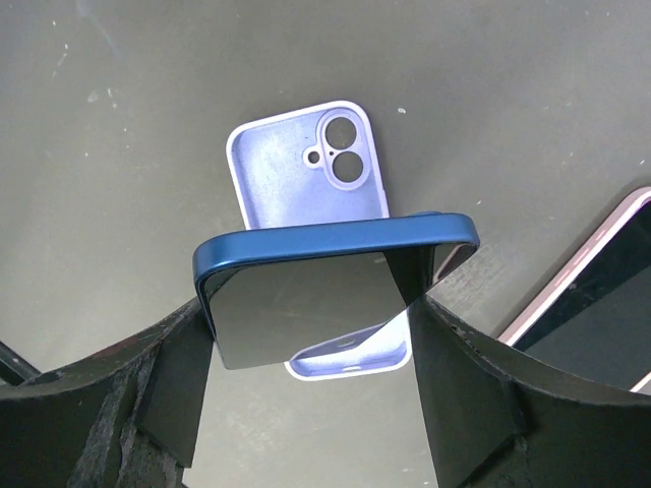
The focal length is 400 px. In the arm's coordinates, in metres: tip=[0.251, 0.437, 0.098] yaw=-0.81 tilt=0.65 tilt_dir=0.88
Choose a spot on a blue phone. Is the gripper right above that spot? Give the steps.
Blue phone: pixel (305, 290)
Spot straight below the gripper: (315, 301)
Offset right in the image ≈ 0.002 m
Offset up in the image ≈ 0.018 m
Image right, in the arm's axes = (cos(yaw), sin(yaw)) = (cos(-0.81), sin(-0.81)) = (0.689, -0.724)
Image up, in the arm's axes = (-sin(yaw), cos(yaw)) = (0.724, 0.689)
Move = offset right * image right + offset up * image up = 0.002 * (0.689, -0.724) + 0.018 * (0.724, 0.689) = (0.014, 0.011) m
Target = tip + move = (0.251, 0.437) + (0.014, 0.011) = (0.265, 0.448) m
Length of the move = sqrt(0.014^2 + 0.011^2) = 0.018 m
Lined up (within 0.02 m)? 0.018 < 0.02, so yes
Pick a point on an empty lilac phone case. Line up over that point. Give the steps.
Empty lilac phone case: pixel (295, 168)
Spot straight below the gripper: (315, 301)
Offset right in the image ≈ -0.020 m
Offset up in the image ≈ 0.046 m
Image right, in the arm's axes = (cos(yaw), sin(yaw)) = (cos(-0.81), sin(-0.81)) = (0.689, -0.724)
Image up, in the arm's axes = (-sin(yaw), cos(yaw)) = (0.724, 0.689)
Move = offset right * image right + offset up * image up = -0.020 * (0.689, -0.724) + 0.046 * (0.724, 0.689) = (0.020, 0.046) m
Target = tip + move = (0.251, 0.437) + (0.020, 0.046) = (0.271, 0.483) m
Length of the move = sqrt(0.020^2 + 0.046^2) = 0.050 m
Lined up before the move (within 0.02 m)? 0.050 >= 0.02, so no
